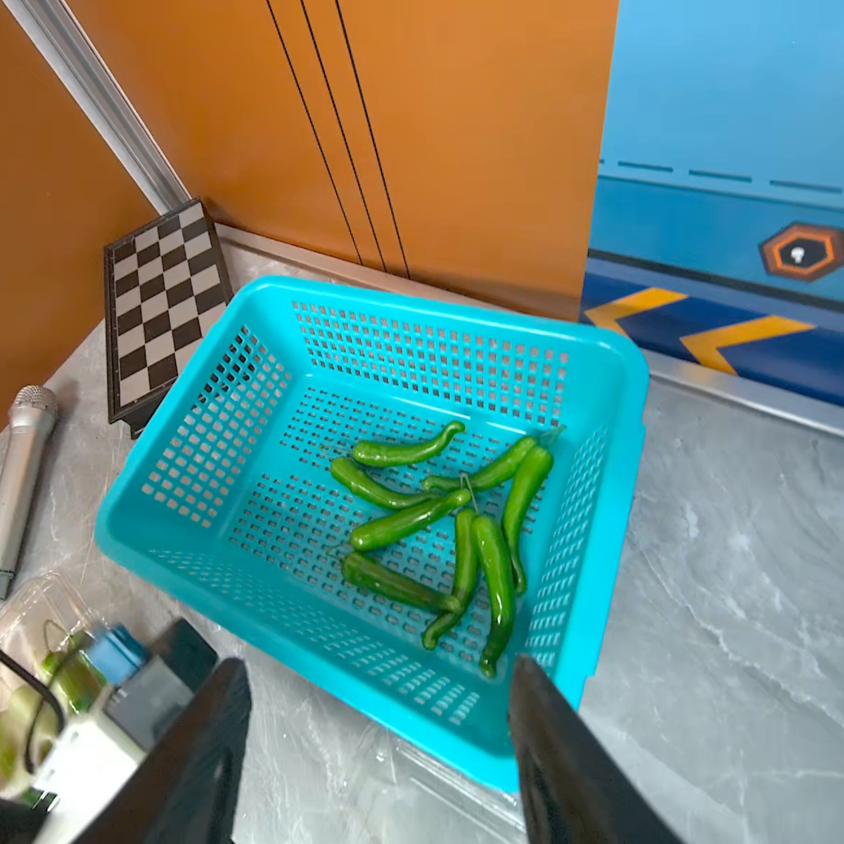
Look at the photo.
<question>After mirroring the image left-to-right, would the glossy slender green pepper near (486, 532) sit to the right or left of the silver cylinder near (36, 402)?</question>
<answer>left</answer>
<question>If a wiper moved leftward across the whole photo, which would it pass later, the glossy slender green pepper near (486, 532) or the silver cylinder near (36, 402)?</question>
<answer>the silver cylinder</answer>
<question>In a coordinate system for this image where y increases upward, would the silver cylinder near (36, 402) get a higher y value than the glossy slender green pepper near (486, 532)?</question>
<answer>yes</answer>
